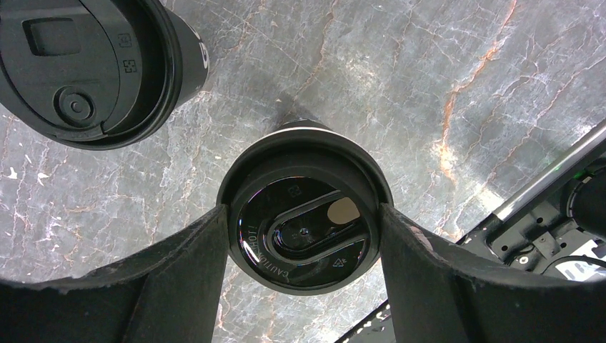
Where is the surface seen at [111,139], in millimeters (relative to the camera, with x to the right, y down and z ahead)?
(-98, -16, 153)

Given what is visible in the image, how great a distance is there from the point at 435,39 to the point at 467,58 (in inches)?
1.22

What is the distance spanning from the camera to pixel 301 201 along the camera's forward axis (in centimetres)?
14.1

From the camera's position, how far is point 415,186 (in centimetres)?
28.2

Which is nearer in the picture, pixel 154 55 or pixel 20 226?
pixel 154 55

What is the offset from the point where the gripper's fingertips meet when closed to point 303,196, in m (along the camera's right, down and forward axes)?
(0.000, -0.008, -0.008)

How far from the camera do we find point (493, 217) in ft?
0.966

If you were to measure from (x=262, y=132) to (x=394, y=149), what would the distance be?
115 mm

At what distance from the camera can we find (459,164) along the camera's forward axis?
0.906ft

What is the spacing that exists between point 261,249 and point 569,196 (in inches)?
11.28

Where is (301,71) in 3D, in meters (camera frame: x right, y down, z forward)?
(-0.006, -0.082, 0.248)

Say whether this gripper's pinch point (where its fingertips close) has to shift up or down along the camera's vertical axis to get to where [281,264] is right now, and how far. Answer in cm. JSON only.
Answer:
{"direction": "down", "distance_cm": 2.6}

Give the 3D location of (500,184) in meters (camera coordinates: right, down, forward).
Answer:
(0.178, 0.010, 0.283)

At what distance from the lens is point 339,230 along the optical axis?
0.486 ft

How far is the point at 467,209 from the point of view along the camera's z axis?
0.954ft

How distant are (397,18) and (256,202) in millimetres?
188

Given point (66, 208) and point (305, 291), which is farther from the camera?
point (66, 208)

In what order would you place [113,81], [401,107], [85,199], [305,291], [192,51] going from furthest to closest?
1. [85,199]
2. [401,107]
3. [192,51]
4. [305,291]
5. [113,81]

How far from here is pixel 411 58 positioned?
0.246m

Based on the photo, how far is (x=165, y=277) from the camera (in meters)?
0.079

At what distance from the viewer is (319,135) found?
0.140m

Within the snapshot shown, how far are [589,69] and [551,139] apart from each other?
0.199ft

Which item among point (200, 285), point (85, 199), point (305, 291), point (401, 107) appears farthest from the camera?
point (85, 199)

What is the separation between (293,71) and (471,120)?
0.514 ft

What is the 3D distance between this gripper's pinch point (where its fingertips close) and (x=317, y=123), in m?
0.108

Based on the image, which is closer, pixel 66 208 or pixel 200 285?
pixel 200 285

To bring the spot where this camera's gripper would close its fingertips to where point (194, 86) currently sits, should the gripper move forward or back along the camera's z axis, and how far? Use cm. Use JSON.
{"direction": "forward", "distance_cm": 5.6}
